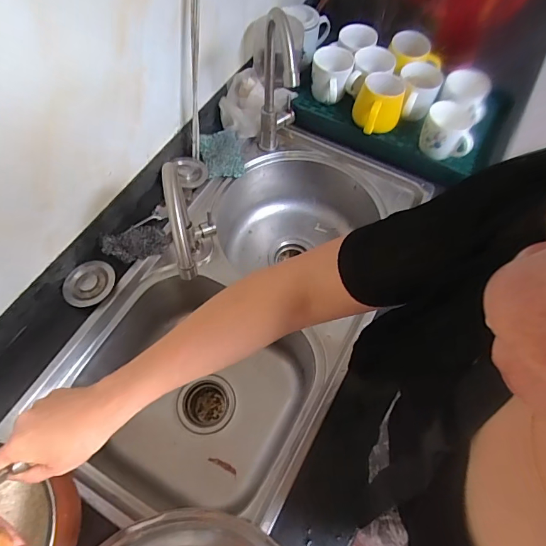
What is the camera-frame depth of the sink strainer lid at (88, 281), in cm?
68.6
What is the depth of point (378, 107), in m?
0.784
